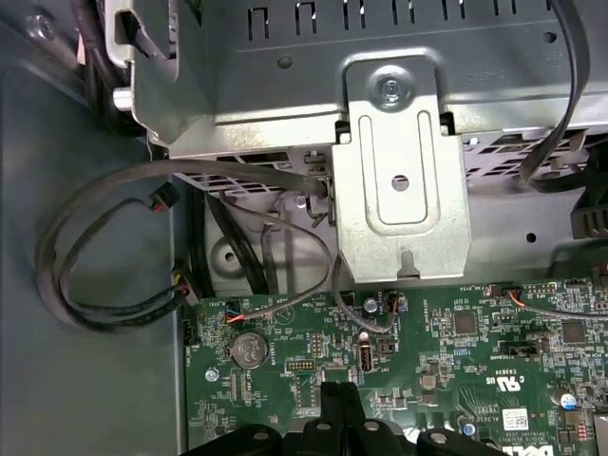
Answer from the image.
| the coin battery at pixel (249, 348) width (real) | 0.9 inches |
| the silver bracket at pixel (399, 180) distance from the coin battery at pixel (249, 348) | 5.1 inches |
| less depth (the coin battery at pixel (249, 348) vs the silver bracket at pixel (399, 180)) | the silver bracket |
